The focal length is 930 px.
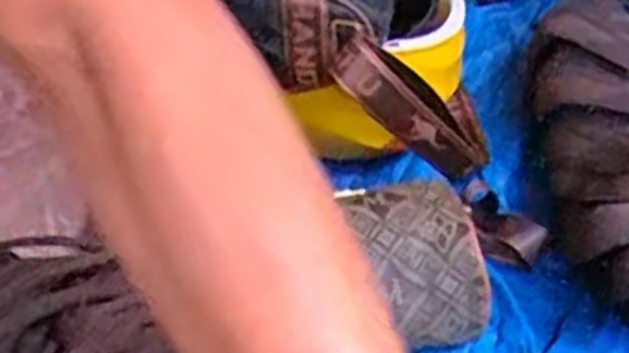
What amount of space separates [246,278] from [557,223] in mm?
614

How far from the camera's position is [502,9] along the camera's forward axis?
994 millimetres

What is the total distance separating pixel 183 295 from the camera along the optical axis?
0.781ft

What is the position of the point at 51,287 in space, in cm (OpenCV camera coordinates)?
(-9.3, 4.1, 36.5)

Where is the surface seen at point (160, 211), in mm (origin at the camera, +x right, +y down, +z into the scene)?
(-36, 9, 241)

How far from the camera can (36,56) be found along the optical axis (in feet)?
0.834

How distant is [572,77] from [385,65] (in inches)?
8.94

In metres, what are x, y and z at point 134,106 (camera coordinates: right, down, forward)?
(-0.043, -0.017, 0.244)

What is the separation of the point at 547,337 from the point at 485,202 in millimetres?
147

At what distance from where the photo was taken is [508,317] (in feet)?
2.518

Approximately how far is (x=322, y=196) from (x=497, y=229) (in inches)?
23.13

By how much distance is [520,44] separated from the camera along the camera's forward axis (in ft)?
3.183

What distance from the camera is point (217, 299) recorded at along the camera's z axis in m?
0.228

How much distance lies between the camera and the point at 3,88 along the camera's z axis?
0.974 metres

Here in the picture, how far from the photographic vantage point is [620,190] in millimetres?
753

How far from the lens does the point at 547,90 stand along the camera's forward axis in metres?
0.893
